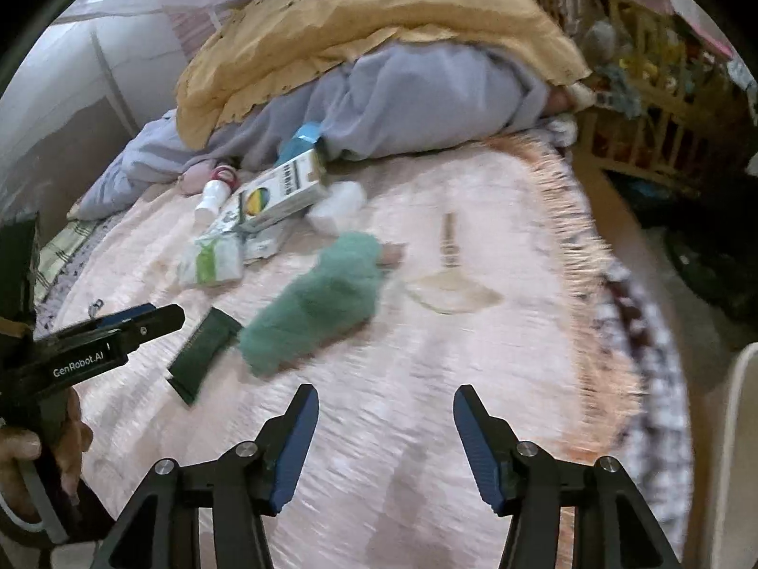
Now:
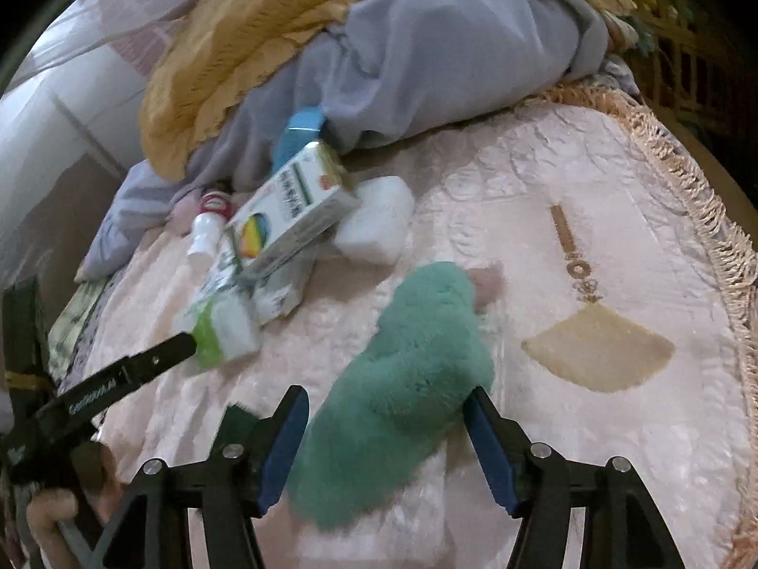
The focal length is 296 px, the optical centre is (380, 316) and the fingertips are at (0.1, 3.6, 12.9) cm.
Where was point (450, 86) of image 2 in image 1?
[406, 129]
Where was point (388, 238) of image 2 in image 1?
[341, 219]
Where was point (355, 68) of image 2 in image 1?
[350, 104]
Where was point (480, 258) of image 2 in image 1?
[393, 238]
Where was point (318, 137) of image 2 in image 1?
[314, 146]
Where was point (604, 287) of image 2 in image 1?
[463, 261]
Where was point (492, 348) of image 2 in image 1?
[382, 285]
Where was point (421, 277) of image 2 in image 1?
[344, 241]
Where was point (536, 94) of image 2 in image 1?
[477, 140]
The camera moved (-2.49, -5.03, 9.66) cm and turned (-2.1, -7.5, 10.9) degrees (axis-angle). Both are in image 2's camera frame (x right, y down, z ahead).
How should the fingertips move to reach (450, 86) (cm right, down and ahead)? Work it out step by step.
Match in image 1: (406, 129)
Lens distortion: too large to triangulate
Depth ≈ 15.4 cm
Right of the camera ≈ 4.8 cm
Down from the camera ≈ -15.8 cm
Offset = (right, down, depth) - fingertips = (4.8, -15.8, 15.4) - (0.1, 3.6, 12.9) = (4.7, -19.4, 2.5) cm
Is that point where the fingertips would close? no
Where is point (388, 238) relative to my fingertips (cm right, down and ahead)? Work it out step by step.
Match in image 1: (341, 219)
Lens distortion: too large to triangulate
Depth ≈ 17.4 cm
Right of the camera = (x - centre x) · depth / focal length = (388 - 380) · 17.4 / 296 = 0.5 cm
Down from the camera = (y - centre y) · depth / focal length = (238 - 316) · 17.4 / 296 = -4.6 cm
Offset = (right, down, depth) - fingertips = (0.5, -4.6, 17.4) - (0.1, 3.6, 12.9) = (0.4, -8.2, 4.5) cm
Is that point where the fingertips would close? no
